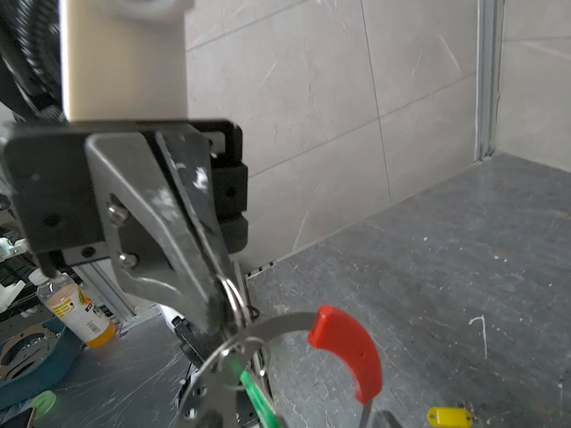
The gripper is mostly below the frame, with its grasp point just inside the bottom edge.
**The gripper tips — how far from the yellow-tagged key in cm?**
35.4 centimetres

